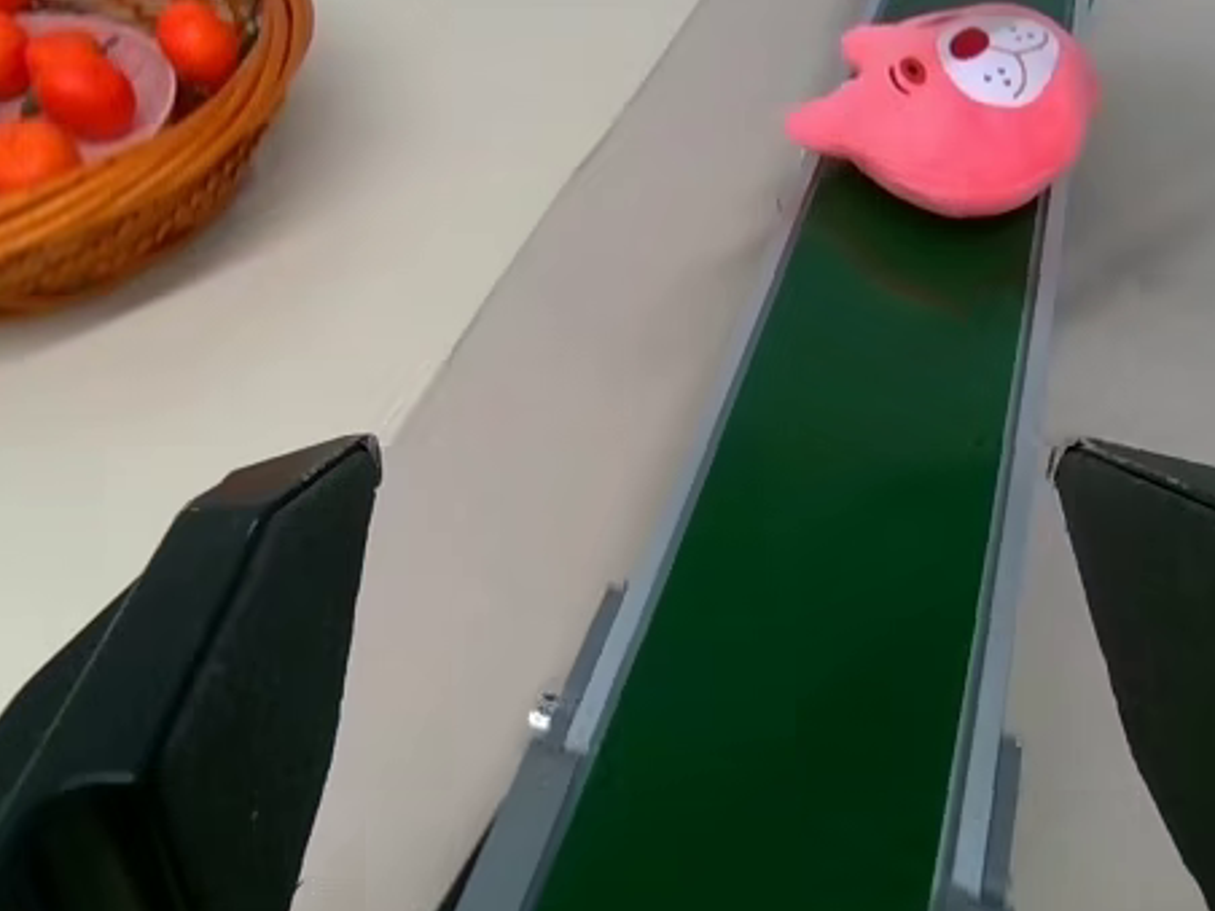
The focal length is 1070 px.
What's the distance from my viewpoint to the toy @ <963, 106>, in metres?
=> That's 0.355 metres.
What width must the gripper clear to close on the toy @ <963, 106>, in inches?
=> 3.6 inches, roughly.
